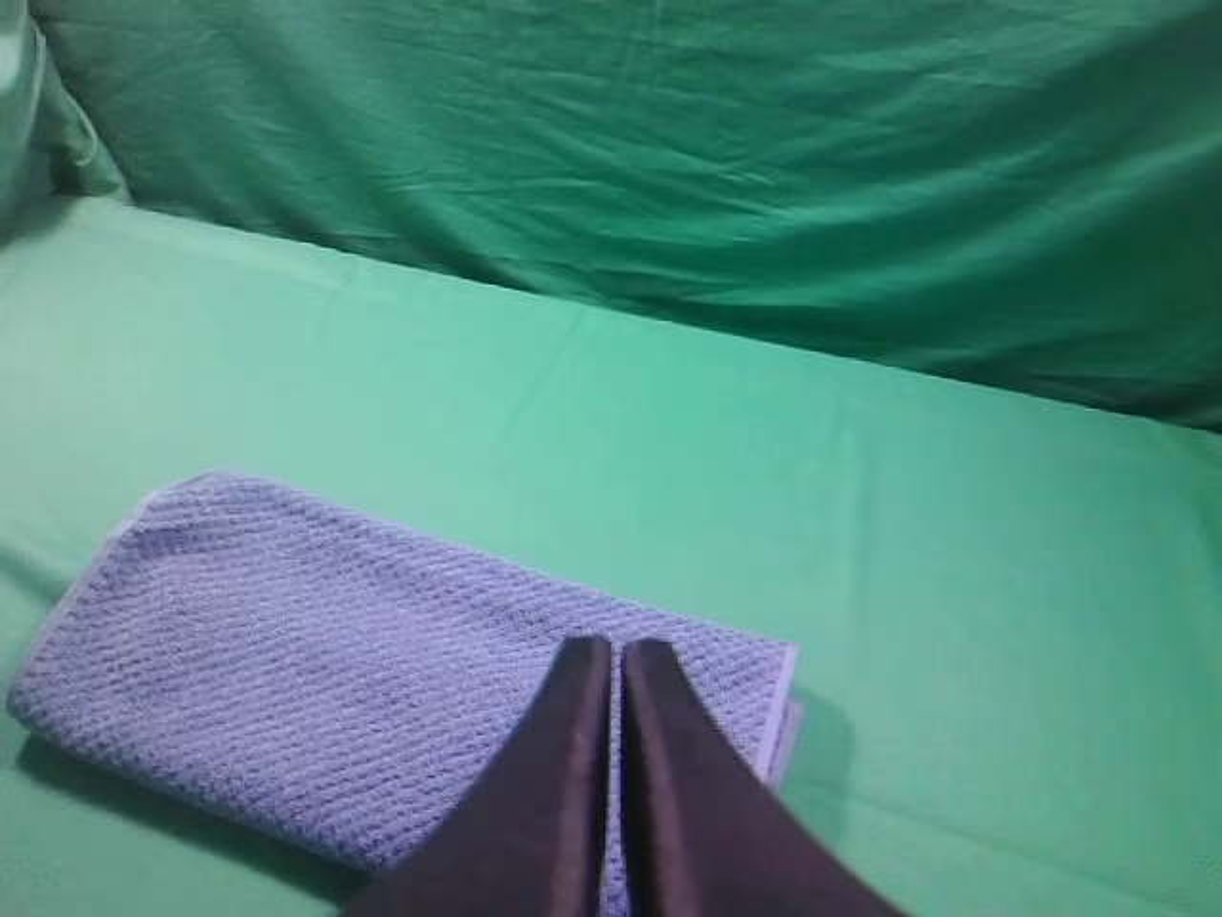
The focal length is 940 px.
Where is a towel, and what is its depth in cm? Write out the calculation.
Position in the image: (302, 667)
Edges: (353, 864), (454, 545)
Size in the image = sqrt((454 - 353)^2 + (864 - 545)^2) = 335 px
Physical size ≈ 18.5 cm
Distance = focal length * physical size / size in the image = 940 * 18.5 / 335 = 51.9 cm
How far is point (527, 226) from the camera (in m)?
0.829
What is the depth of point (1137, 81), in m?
0.565
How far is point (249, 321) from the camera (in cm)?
80.9
